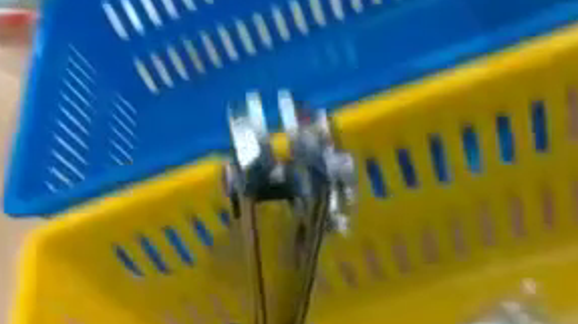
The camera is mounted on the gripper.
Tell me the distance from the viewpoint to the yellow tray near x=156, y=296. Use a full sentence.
Relative to the camera, the yellow tray near x=156, y=296 sits at a depth of 16.5 cm.
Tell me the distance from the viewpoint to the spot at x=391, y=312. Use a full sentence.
Relative to the camera, the spot at x=391, y=312 sits at a depth of 17.1 cm.
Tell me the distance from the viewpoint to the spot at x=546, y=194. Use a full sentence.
Relative to the camera, the spot at x=546, y=194 sits at a depth of 15.8 cm.
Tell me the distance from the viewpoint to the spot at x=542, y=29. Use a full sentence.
Relative to the camera, the spot at x=542, y=29 sits at a depth of 14.4 cm.
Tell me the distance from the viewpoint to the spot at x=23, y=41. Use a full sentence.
Relative to the camera, the spot at x=23, y=41 sits at a depth of 35.1 cm.
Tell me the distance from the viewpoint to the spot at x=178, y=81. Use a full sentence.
Relative to the camera, the spot at x=178, y=81 sits at a depth of 26.1 cm.
